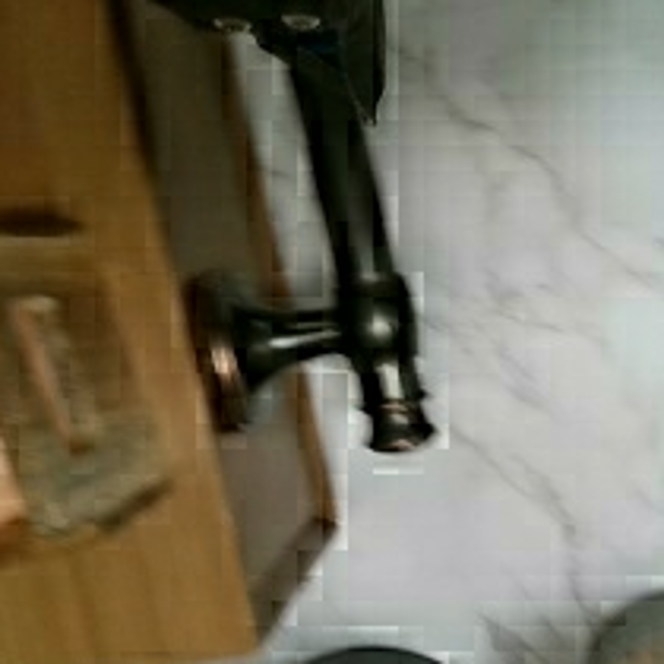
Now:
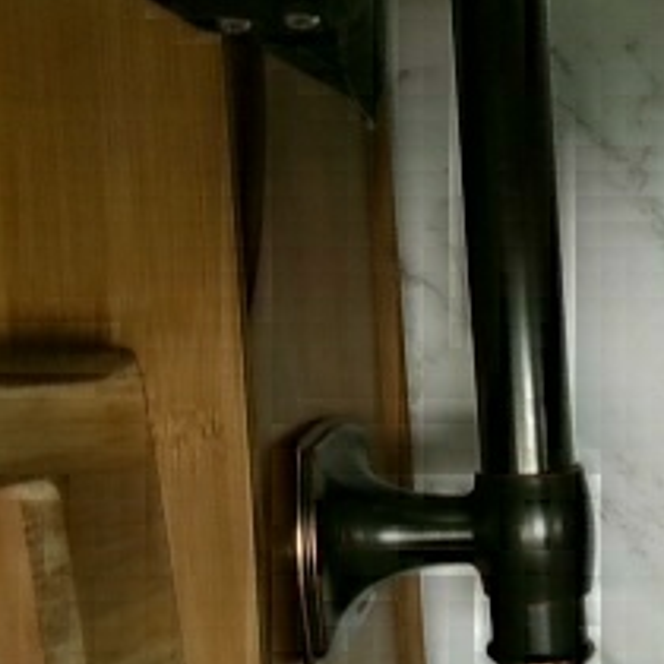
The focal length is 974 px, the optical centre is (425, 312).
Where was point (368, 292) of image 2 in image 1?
[236, 181]
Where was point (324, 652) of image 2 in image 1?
[247, 422]
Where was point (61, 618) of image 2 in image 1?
[73, 382]
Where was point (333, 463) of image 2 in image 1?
[234, 296]
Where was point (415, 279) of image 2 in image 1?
[268, 169]
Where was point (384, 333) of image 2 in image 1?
[253, 213]
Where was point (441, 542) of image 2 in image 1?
[315, 341]
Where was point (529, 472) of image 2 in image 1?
[367, 278]
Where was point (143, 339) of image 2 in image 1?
[82, 215]
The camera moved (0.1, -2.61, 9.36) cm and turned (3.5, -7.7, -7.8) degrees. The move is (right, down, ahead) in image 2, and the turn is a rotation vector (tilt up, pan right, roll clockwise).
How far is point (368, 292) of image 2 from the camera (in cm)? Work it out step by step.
Match in image 1: (236, 181)
Lens distortion: small
Corrected for the turn = (236, 181) rotated by (-3.5, 7.7, 7.8) degrees = (385, 228)
Disparity in y = 228 - 292 = -64 px
Pixels from centre = 228 - 312 = -84 px
Depth = (focal length * move down - pixels from centre * move ahead) / disparity = (974 * (-2.61) - (-84) * 9.36) / (-64) = (-2542.14 - (-786.24)) / (-64) = -1755.9 / (-64) = 27.4 cm
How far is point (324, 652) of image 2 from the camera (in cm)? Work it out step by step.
Match in image 1: (247, 422)
Lens distortion: small
Corrected for the turn = (247, 422) rotated by (-3.5, 7.7, 7.8) degrees = (361, 464)
Disparity in y = 464 - 652 = -188 px
Pixels from centre = 464 - 312 = 152 px
Depth = (focal length * move down - pixels from centre * move ahead) / disparity = (974 * (-2.61) - 152 * 9.36) / (-188) = (-2542.14 - 1422.72) / (-188) = -3964.86 / (-188) = 21.1 cm
